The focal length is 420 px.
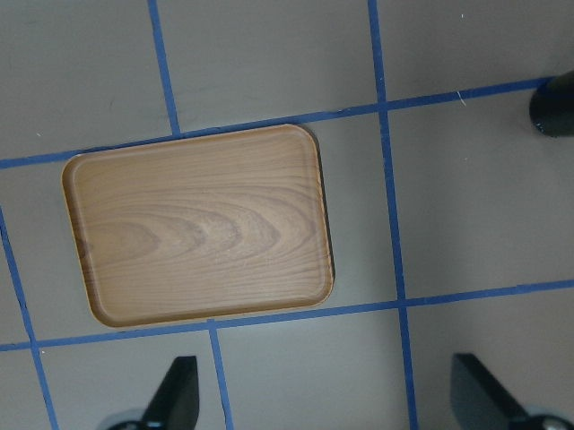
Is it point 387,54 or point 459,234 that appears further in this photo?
point 459,234

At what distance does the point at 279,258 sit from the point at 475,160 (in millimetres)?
258

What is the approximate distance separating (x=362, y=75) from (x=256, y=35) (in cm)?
12.9

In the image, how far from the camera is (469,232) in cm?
49.7

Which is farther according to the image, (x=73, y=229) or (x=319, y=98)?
(x=73, y=229)

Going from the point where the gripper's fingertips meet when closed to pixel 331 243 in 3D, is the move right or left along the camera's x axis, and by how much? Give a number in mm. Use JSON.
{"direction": "right", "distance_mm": 38}

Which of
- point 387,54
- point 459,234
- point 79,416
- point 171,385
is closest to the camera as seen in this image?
point 171,385

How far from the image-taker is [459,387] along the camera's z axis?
0.458 ft

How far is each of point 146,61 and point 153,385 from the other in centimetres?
41.1

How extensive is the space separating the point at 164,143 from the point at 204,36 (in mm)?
131

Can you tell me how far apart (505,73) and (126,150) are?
445mm

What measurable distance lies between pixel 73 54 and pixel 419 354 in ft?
1.816

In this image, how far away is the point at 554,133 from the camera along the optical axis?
0.447 meters

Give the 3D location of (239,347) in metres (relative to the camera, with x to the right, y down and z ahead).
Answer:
(-0.065, 0.169, 0.537)

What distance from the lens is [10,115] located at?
0.498 metres

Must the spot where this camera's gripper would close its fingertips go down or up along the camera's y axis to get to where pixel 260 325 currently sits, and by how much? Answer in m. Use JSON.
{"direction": "down", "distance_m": 0.082}

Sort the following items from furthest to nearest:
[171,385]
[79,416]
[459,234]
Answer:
1. [79,416]
2. [459,234]
3. [171,385]

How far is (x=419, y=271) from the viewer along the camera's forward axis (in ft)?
1.667

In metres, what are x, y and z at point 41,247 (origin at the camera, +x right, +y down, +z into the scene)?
(-0.314, 0.039, 0.526)

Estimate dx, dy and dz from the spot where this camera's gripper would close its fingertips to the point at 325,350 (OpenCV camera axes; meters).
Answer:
(0.033, 0.114, 0.372)

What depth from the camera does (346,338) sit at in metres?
0.528

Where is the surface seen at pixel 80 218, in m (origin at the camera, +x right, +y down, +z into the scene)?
(-0.259, 0.002, 0.514)

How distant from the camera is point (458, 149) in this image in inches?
18.91

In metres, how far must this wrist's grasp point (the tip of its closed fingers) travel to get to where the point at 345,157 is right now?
0.355

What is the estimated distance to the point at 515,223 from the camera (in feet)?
1.615

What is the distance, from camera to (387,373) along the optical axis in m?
0.534

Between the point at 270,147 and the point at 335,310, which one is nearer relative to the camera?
the point at 270,147
